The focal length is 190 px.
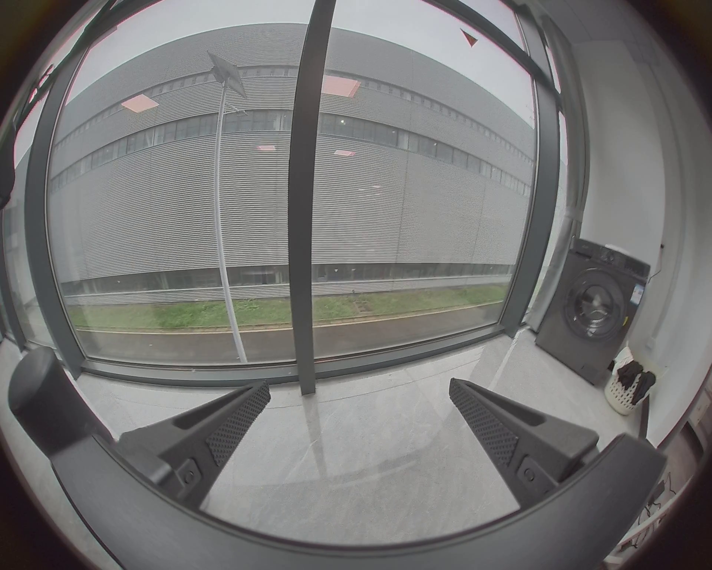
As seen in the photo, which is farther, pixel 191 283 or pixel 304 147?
pixel 191 283

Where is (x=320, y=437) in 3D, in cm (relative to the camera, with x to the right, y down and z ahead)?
(-12.7, 54.8, 58.1)

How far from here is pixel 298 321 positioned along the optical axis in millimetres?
599

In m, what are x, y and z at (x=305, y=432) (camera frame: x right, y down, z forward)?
(-0.182, 0.538, 0.592)

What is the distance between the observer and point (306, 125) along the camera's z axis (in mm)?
401

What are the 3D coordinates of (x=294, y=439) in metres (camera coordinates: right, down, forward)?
(-0.217, 0.550, 0.556)

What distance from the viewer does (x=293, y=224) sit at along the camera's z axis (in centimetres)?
49.2

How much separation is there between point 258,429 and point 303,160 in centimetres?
90.1

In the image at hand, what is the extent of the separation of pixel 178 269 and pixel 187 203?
24.6 cm

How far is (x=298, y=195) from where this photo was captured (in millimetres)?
468

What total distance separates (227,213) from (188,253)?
0.21 meters

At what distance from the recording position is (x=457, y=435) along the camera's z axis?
580 millimetres

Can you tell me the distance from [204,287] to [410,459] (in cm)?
97.3

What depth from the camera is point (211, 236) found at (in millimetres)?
563

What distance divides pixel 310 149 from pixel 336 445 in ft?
3.04

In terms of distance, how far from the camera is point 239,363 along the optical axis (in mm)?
764

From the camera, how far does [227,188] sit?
0.52m

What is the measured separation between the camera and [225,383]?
67.0cm

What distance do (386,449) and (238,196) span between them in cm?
101.2
